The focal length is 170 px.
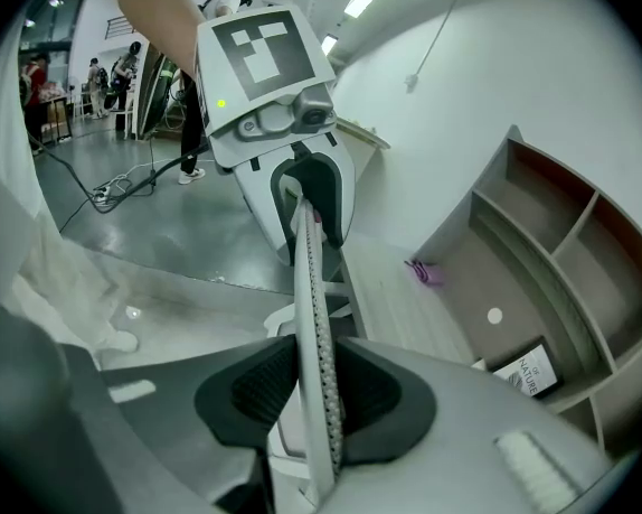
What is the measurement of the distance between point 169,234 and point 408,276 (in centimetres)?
116.6

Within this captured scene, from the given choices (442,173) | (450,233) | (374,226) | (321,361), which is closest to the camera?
(321,361)

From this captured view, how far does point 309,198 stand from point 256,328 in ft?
3.089

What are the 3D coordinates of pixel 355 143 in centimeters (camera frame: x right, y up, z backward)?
(17.2, 55.8, -73.8)

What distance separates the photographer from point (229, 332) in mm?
822

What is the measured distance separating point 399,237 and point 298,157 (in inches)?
33.32

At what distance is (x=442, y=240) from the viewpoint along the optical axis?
1.821ft

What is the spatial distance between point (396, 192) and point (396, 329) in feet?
2.732

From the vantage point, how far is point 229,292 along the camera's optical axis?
76.1 centimetres

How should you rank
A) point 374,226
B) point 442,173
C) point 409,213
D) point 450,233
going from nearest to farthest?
point 450,233, point 442,173, point 409,213, point 374,226

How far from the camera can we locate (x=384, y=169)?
1.052m

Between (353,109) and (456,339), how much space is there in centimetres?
245.6

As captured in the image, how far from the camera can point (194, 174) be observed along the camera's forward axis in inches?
44.60

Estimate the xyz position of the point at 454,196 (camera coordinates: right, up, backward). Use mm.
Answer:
(560, 249, -582)

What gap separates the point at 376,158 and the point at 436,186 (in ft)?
2.148

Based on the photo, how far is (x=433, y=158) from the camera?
690mm

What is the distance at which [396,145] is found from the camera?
958 mm

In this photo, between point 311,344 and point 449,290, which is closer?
point 311,344

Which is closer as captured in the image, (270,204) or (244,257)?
(270,204)

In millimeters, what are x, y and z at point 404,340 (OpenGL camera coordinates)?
(185, -186, -335)

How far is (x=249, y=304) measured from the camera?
838 millimetres

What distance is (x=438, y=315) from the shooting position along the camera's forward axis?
0.458 meters

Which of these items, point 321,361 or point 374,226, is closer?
point 321,361
